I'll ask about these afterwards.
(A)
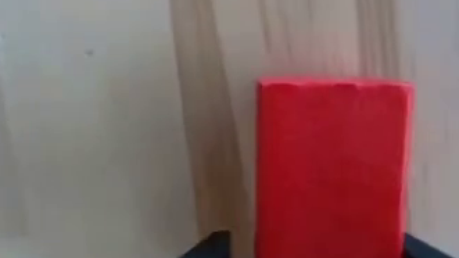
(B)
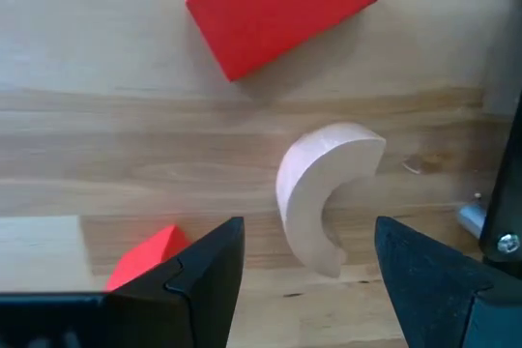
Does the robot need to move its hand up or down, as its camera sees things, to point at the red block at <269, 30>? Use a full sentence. To aim directly at the red block at <269, 30>, the end effector must shift, in its own camera frame, up.
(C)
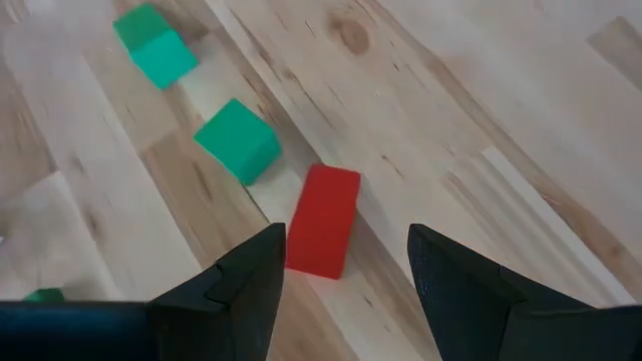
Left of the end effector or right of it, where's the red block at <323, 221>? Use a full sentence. The side of the gripper that the red block at <323, 221> is on is the left.
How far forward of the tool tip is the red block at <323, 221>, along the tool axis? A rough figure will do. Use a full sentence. In the gripper's forward direction, the gap from the tips to the red block at <323, 221> measures 2 inches.
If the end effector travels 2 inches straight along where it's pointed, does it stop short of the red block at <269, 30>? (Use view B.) No.
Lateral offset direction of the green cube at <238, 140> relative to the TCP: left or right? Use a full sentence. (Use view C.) Horizontally, the green cube at <238, 140> is offset from the gripper to the left.
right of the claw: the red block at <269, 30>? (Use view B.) No.
